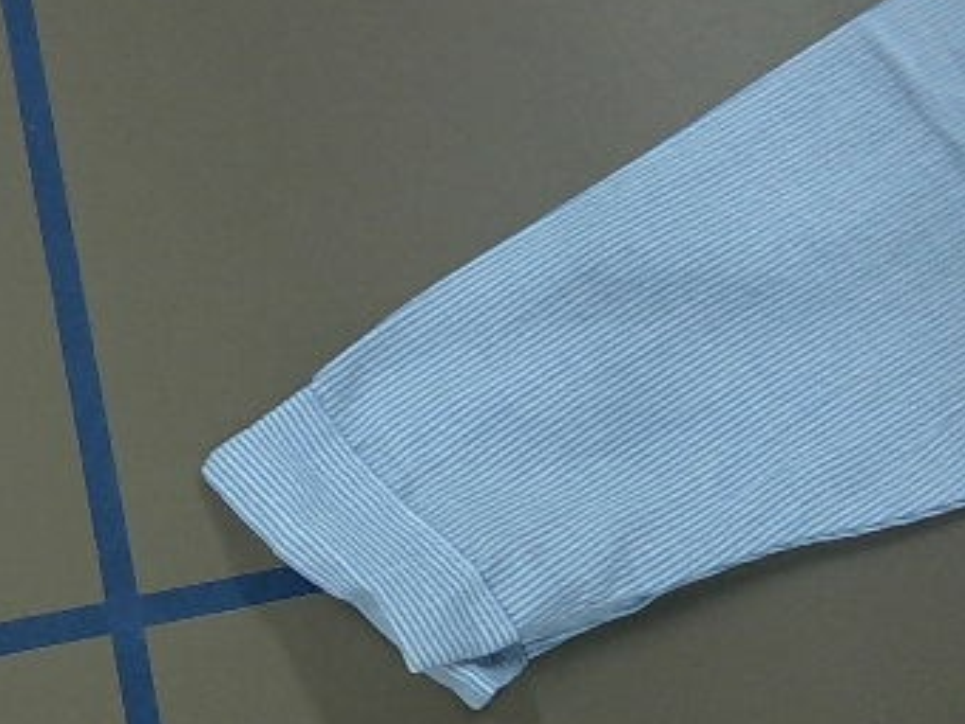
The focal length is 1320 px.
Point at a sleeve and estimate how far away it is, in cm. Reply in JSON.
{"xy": [946, 268], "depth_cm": 45.3}
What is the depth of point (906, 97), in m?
0.465
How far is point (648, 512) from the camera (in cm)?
41.6
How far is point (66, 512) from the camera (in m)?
0.404
